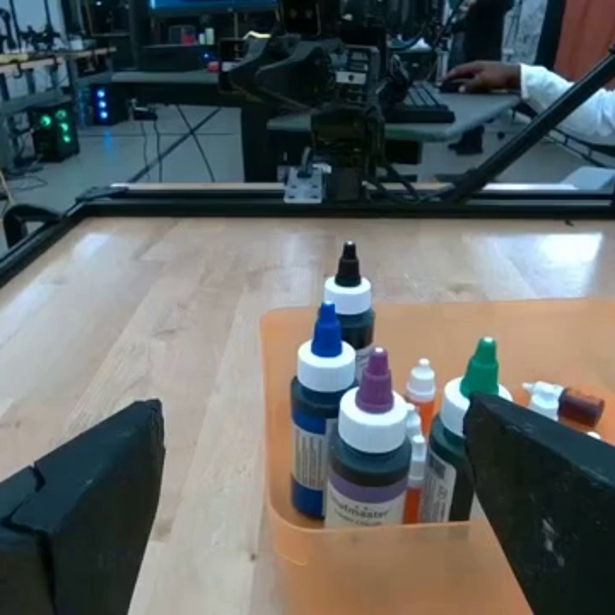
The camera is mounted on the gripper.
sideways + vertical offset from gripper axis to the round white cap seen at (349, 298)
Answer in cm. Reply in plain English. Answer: The sideways and vertical offset from the gripper's axis to the round white cap seen at (349, 298) is 4.1 cm right and 4.4 cm down.
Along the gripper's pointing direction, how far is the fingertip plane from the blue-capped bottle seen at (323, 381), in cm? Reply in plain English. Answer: Roughly 13.1 cm ahead of the tips.
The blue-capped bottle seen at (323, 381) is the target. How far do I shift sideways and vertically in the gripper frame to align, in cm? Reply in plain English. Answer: It's 2.0 cm right and 6.0 cm down in the gripper's frame.
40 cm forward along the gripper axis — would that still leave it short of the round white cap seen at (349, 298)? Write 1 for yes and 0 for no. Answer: 0
